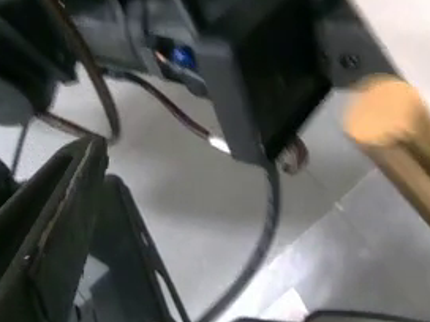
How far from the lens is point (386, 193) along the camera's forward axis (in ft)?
2.766

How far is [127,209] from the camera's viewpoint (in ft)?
2.401

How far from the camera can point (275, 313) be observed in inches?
36.05

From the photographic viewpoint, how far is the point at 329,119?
800mm
